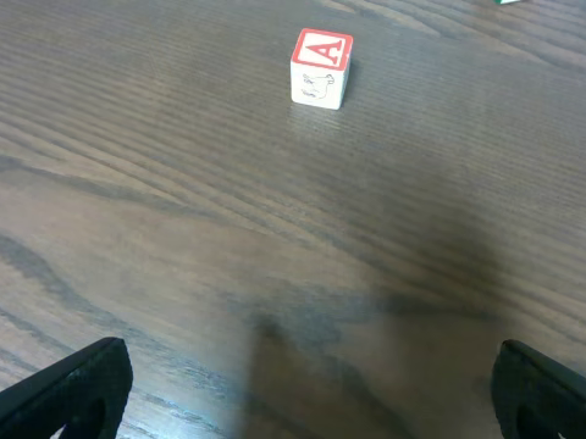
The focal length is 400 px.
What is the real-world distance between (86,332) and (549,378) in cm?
18.2

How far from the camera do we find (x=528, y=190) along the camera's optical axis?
0.21 metres

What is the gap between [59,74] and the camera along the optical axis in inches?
10.05

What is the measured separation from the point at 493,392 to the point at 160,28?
0.29 metres

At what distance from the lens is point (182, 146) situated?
0.750 ft

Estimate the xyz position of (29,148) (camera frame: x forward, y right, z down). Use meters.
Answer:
(0.229, -0.149, -0.041)

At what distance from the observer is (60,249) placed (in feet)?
0.66

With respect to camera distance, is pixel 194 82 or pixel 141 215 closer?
pixel 141 215

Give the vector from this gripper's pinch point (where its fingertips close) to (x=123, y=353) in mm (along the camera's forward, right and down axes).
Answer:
(0, -43, -2)

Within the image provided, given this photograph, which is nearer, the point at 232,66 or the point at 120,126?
the point at 120,126

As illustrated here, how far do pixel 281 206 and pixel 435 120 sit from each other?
0.357ft

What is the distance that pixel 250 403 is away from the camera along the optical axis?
16.8cm

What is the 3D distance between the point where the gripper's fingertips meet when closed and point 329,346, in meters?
0.09

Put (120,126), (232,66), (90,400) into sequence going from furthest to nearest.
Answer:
(232,66) > (120,126) > (90,400)

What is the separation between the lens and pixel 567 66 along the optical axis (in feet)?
0.83

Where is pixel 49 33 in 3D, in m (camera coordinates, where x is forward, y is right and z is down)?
(0.272, -0.165, -0.126)

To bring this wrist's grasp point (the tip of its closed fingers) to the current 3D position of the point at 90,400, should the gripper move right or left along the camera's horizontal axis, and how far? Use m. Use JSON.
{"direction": "left", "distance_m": 0.044}

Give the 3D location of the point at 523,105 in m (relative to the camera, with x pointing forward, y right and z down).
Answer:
(0.240, 0.143, -0.071)

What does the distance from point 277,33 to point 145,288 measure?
7.40 inches

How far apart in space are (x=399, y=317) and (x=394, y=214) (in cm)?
5.5

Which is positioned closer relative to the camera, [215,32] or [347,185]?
[347,185]

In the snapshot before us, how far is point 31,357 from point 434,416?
0.18m

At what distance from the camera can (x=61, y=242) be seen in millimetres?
203

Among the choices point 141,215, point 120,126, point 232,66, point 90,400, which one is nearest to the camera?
point 90,400

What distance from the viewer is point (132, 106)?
0.794 ft

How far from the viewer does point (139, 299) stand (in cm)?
18.9

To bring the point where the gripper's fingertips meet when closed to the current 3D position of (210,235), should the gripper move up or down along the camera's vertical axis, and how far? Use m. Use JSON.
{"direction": "up", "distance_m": 0.026}
